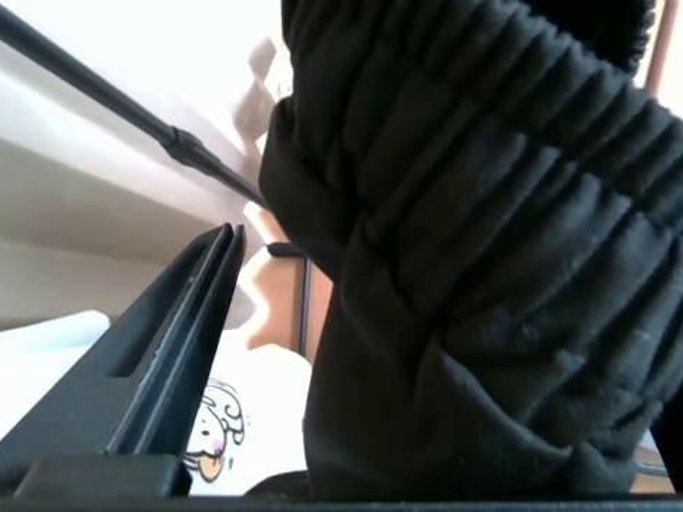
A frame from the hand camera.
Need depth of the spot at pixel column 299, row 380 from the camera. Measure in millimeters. Maybe 881 mm.
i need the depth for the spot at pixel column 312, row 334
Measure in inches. 48.3 in or so.
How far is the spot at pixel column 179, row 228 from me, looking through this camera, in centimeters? 97.4 cm from the camera.
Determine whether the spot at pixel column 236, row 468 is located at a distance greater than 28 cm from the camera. Yes.
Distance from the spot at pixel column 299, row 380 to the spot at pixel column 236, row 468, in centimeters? Straight line: 31.5 cm.
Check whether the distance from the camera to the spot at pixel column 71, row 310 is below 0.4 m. No.
